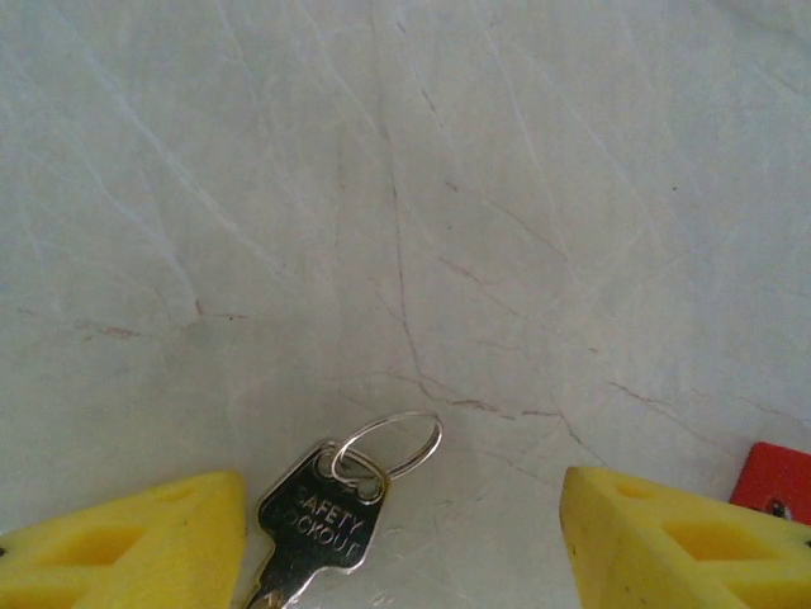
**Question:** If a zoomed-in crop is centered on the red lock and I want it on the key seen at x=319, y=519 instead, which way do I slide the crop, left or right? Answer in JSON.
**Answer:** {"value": "left"}

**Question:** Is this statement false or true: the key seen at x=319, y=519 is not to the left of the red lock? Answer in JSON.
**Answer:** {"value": "false"}

